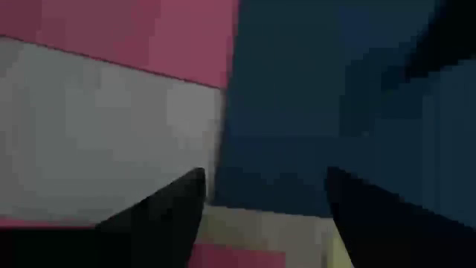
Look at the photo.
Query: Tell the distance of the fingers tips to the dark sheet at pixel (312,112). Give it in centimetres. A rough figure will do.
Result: 6 centimeters.
